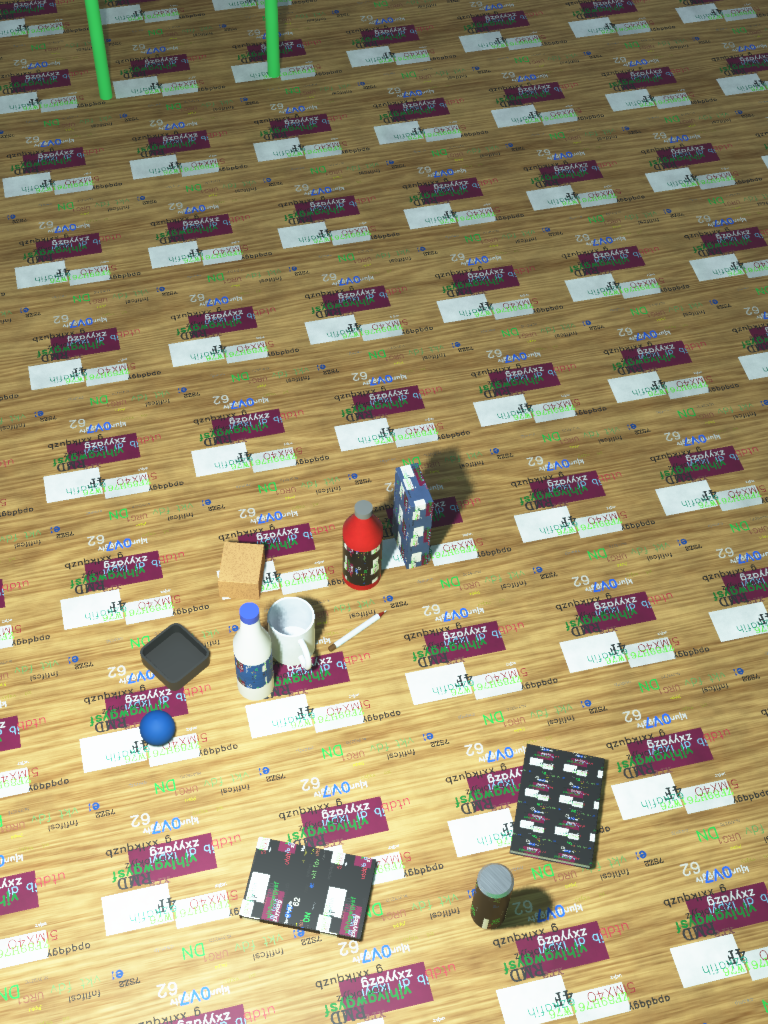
what's the real distance the can at (492, 895) to the bottle at (253, 655)
Roughly is fine. Reply in plain English.

About 0.5 meters.

From this vantage point, how far off is the can at (492, 895)? Roughly is fine. Reply in plain English.

Close to 2.1 meters.

Can you tell me whether the tray at (175, 656) or pixel (668, 341) is closer to the camera? Reply in plain English.

Going with the tray at (175, 656).

Please estimate how far the tray at (175, 656) lies from the mug at (292, 631). Roughly is fine. Reply in plain English.

My estimate is 0.2 meters.

What distance separates the bottle at (253, 655) from the camera? Roughly is fine. Reply in plain English.

About 2.3 meters.

